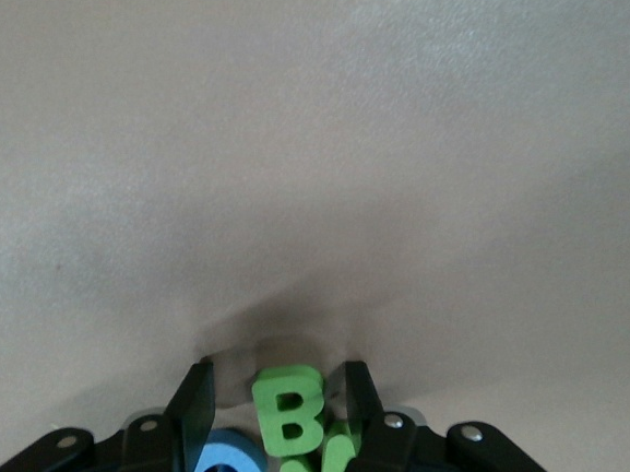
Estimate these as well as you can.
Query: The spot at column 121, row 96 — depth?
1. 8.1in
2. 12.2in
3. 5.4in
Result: 3. 5.4in
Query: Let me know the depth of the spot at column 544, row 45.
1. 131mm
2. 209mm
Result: 1. 131mm
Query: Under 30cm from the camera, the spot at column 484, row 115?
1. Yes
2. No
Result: 1. Yes
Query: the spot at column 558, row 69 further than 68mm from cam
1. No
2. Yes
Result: 2. Yes
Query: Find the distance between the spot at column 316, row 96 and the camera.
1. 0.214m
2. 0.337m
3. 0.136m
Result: 3. 0.136m
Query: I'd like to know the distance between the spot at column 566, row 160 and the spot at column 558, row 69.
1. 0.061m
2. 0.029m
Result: 2. 0.029m
